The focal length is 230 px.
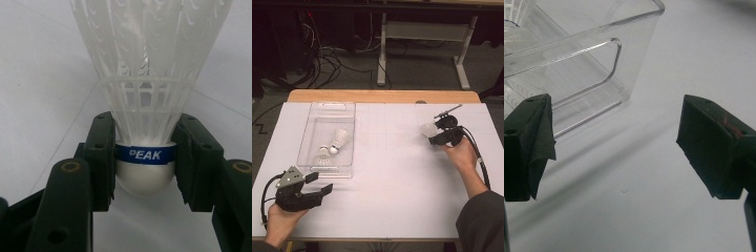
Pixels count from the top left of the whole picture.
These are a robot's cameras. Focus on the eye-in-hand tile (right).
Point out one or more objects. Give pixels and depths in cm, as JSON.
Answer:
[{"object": "tray wall", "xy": [592, 42], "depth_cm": 11.4}]

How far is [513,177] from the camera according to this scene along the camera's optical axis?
0.071m

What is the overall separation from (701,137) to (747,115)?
0.154 metres

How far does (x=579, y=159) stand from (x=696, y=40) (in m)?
0.219

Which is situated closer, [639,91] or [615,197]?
[615,197]

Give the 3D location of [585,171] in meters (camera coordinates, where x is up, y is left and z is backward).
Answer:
(-0.030, 0.029, -0.146)

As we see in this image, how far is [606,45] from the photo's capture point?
23.6 cm

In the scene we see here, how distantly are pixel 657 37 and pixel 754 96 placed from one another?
0.398 ft

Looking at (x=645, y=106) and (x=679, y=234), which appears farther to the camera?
(x=645, y=106)

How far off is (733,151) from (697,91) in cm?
15.8

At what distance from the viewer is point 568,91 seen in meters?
0.185

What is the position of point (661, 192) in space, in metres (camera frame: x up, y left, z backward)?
(-0.044, -0.020, -0.152)

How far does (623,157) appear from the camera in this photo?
16.1 cm

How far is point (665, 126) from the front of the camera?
0.189 m

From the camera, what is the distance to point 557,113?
0.169m

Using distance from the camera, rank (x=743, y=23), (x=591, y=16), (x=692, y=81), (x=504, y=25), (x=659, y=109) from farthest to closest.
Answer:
(x=743, y=23)
(x=591, y=16)
(x=692, y=81)
(x=659, y=109)
(x=504, y=25)

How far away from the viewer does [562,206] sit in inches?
5.08

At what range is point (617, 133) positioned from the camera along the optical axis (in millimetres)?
172
